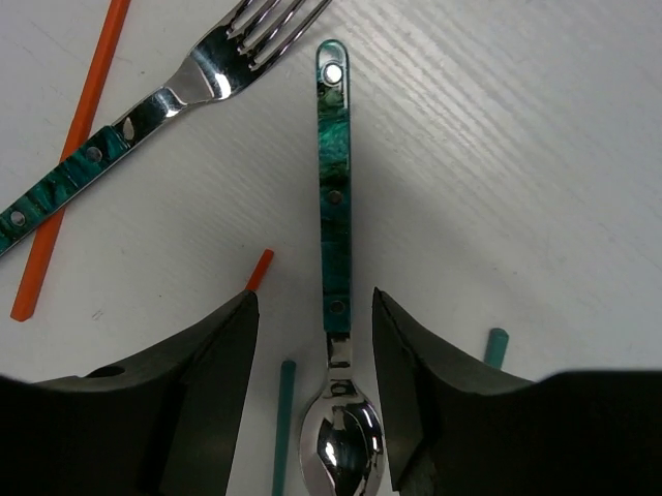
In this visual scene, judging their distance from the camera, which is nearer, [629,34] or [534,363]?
[629,34]

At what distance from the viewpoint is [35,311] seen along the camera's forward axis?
7.75 inches

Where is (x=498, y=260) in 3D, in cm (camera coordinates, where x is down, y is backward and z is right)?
(0.3, -17.4, 7.2)

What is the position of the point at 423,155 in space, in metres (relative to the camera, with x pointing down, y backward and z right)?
(-0.040, -0.162, 0.037)

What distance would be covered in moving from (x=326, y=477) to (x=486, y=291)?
11.8cm

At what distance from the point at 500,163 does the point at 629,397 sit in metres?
0.144

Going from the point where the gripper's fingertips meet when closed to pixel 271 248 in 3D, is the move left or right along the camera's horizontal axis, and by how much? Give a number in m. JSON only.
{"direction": "left", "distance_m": 0.020}

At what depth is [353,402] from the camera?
0.637 ft

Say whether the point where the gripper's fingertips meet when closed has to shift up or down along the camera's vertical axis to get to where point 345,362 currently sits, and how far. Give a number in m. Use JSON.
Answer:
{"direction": "down", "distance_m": 0.034}

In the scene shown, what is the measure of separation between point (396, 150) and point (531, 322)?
9.9cm

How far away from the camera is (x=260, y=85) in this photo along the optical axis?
6.23 inches

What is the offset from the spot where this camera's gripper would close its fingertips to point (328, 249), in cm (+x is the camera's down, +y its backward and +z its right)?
(-1.8, -1.8, 0.5)

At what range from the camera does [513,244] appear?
171 millimetres

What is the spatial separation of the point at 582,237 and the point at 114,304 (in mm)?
213

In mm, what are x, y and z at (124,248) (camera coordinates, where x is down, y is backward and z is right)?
(-3, -184, -94)

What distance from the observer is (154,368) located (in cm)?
7.6

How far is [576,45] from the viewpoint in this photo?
0.147m

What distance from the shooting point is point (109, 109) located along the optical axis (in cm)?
16.4

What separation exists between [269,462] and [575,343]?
0.165m

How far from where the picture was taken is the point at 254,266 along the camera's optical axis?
182mm

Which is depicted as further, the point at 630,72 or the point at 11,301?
the point at 11,301

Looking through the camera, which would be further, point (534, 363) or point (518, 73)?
point (534, 363)

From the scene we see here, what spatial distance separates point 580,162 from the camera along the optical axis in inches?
6.27

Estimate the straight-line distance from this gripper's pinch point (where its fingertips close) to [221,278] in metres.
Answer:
0.057

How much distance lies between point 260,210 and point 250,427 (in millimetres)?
116
